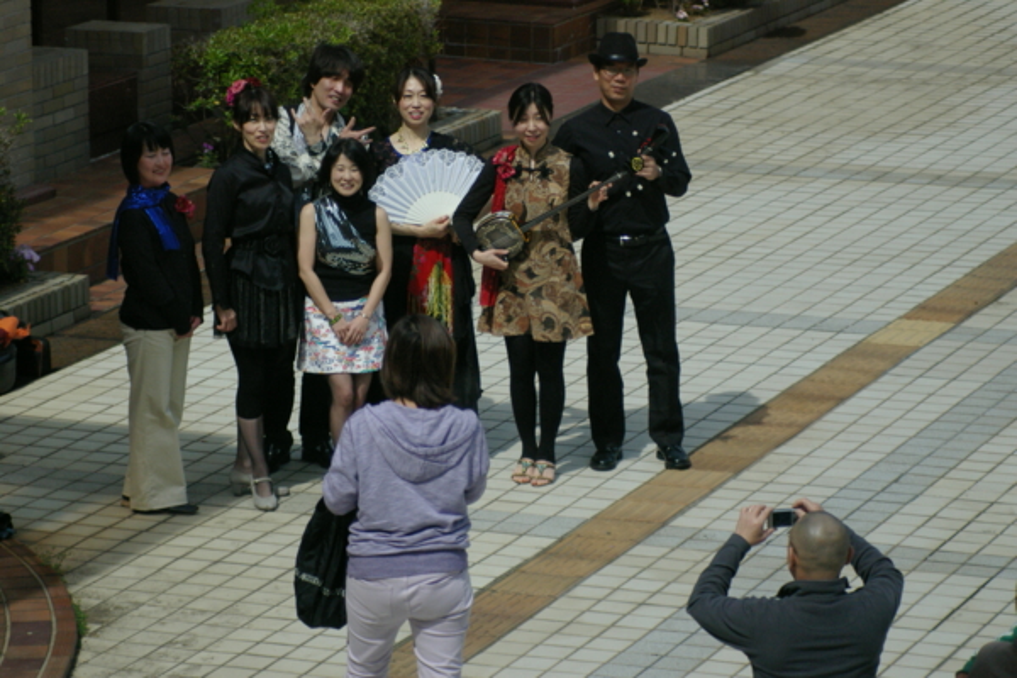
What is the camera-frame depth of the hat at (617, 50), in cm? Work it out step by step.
Edge pixels: (589, 61), (646, 59)
Physical span across the line of sight ≈ 23.8 cm
Span in the image = √((646 − 589)² + (61 − 59)²) = 57 px
Focal length ≈ 4210 px
Distance from the camera = focal length × physical span / span in the image = 4210 × 23.8 / 57 = 1757.9 cm
